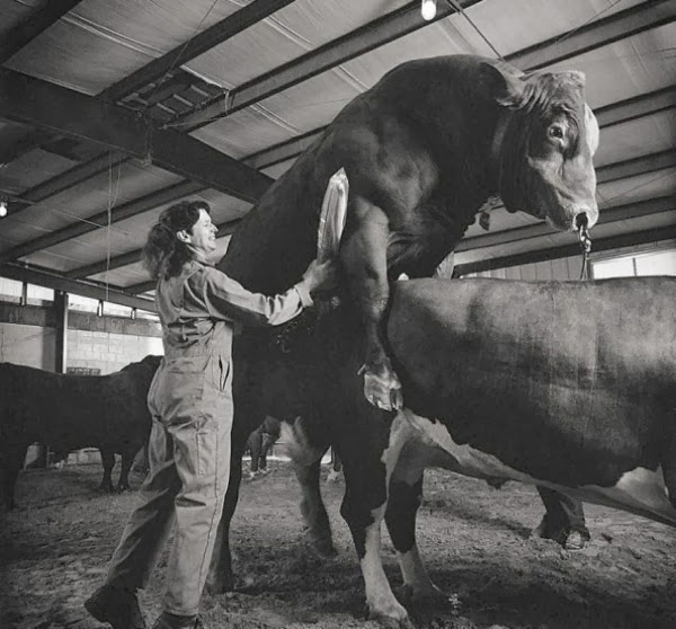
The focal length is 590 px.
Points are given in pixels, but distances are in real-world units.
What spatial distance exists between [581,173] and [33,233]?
9.02 m

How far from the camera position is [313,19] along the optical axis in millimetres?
4305

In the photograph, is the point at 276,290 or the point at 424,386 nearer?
the point at 424,386

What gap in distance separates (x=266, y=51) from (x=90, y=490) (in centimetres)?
592

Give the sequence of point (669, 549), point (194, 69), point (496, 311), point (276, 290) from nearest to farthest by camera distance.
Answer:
1. point (496, 311)
2. point (276, 290)
3. point (669, 549)
4. point (194, 69)

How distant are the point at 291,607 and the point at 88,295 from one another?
10284mm

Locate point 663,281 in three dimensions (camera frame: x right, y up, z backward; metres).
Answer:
(1.16, 0.12, -2.10)

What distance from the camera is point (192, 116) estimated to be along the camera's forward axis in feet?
18.5

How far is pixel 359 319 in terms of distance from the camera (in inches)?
107

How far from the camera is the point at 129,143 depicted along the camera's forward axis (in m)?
5.54

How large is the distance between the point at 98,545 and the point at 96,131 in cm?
351

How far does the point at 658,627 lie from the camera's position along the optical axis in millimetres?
2484

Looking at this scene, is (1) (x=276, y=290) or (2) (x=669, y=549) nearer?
(1) (x=276, y=290)

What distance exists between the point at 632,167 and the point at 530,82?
501cm

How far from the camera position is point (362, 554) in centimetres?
275

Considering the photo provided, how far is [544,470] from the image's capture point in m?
2.17

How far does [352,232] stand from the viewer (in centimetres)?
250

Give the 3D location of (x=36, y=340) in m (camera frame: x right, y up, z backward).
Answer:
(-5.78, -0.51, -11.29)

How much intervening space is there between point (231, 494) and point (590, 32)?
161 inches

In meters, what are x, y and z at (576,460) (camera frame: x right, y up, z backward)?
(0.85, -0.52, -2.09)

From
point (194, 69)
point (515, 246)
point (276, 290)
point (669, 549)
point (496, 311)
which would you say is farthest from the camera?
point (515, 246)

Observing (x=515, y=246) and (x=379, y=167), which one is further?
(x=515, y=246)

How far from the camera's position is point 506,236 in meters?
9.02
